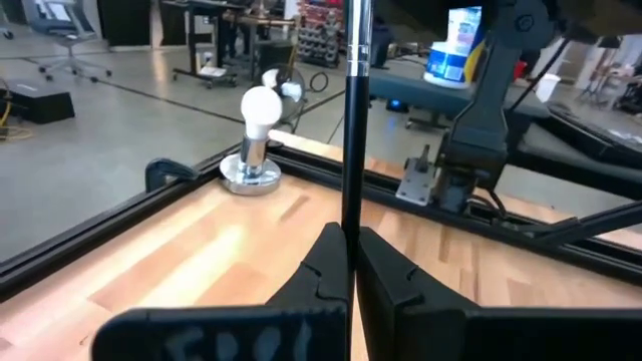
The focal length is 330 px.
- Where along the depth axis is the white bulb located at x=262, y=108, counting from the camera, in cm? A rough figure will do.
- 45 centimeters.
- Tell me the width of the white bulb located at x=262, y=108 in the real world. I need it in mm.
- 56 millimeters.
